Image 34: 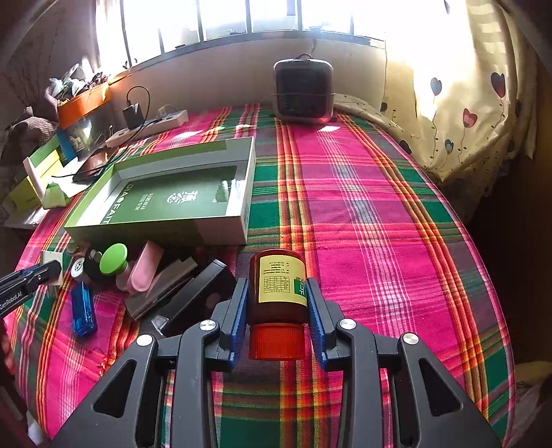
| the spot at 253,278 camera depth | 10.7cm. |
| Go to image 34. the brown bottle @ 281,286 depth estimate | 9.9cm. |
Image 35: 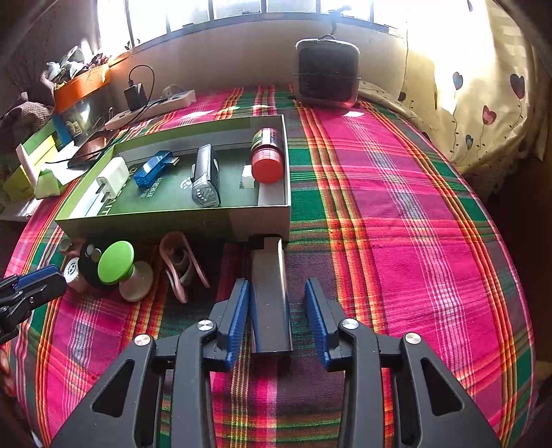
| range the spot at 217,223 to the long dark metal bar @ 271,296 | 5.8cm. |
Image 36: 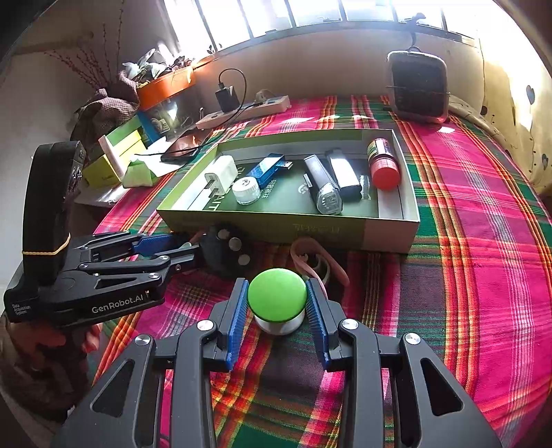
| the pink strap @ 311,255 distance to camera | 15.6cm. |
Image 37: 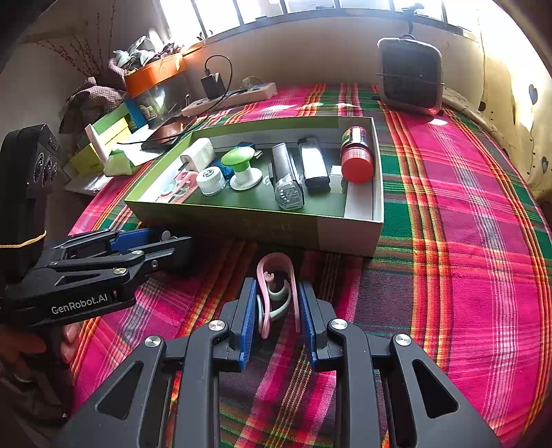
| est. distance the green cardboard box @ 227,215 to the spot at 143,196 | 14.1cm. |
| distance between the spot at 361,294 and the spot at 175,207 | 15.0cm. |
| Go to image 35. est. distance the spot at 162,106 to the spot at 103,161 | 26.0cm. |
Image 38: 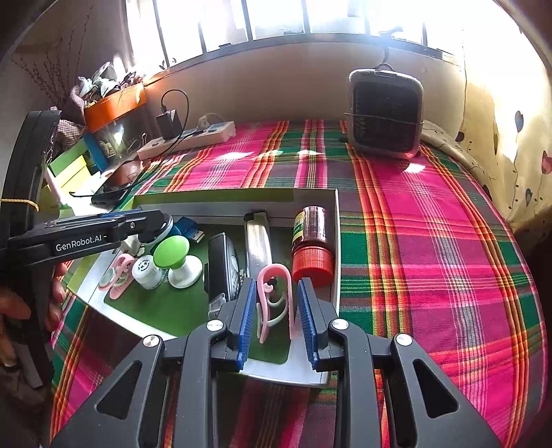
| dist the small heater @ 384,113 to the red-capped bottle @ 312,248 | 23.5cm. |
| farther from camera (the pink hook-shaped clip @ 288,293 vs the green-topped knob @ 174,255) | The green-topped knob. |
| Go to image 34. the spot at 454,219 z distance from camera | 18.9cm. |
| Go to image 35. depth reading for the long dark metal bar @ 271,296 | 11.3cm. |
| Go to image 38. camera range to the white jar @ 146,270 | 15.6cm. |
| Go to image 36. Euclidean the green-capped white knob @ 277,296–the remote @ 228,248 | 6.9cm. |
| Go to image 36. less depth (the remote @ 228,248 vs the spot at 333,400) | The spot at 333,400. |
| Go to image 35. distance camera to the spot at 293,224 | 16.1cm. |
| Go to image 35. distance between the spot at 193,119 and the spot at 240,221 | 29.6cm. |
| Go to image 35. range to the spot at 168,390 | 8.6cm. |
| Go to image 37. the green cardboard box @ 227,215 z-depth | 14.3cm. |
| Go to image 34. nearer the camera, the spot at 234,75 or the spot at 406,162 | The spot at 406,162. |
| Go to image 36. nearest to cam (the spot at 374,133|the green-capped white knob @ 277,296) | The green-capped white knob @ 277,296. |
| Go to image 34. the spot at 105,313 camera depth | 13.8cm. |
